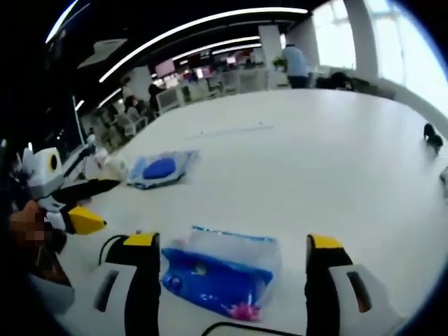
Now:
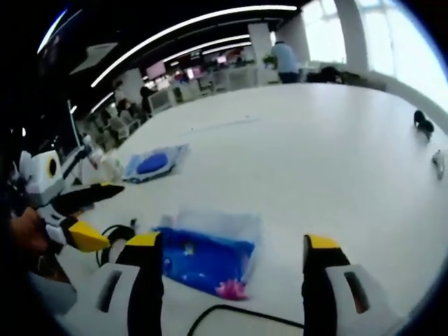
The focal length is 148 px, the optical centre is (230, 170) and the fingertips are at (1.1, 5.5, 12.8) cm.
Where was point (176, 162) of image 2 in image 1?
[185, 170]
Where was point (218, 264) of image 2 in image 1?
[232, 288]
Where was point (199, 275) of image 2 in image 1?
[210, 296]
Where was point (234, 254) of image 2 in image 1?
[249, 280]
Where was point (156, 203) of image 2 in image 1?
[163, 212]
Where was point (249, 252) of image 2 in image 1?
[267, 280]
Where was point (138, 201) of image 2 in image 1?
[143, 209]
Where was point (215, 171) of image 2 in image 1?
[228, 184]
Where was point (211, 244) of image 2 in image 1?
[225, 269]
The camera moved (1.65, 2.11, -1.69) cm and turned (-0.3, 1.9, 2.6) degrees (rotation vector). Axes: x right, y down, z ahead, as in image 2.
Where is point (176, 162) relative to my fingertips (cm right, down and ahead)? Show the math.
In image 1: (185, 170)
Lens distortion: small
Corrected for the turn = (185, 170) rotated by (0.3, -1.9, -2.6) degrees = (180, 171)
Shift in y = 171 - 162 = 9 px, too small to triangulate
Estimated depth ≈ 31.4 cm
Right of the camera ≈ -12.2 cm
Down from the camera ≈ -1.7 cm
Offset = (right, down, depth) - fingertips = (-12.2, -1.7, 31.4) - (1.1, 5.5, 12.8) = (-13.3, -7.2, 18.6) cm
Between the fingers? no
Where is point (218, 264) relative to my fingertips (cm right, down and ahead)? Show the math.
In image 1: (232, 288)
Lens distortion: too large to triangulate
Estimated depth ≈ 14.1 cm
Right of the camera ≈ -1.4 cm
Down from the camera ≈ 10.6 cm
Offset = (right, down, depth) - fingertips = (-1.4, 10.6, 14.1) - (1.1, 5.5, 12.8) = (-2.5, 5.1, 1.3) cm
Between the fingers? no
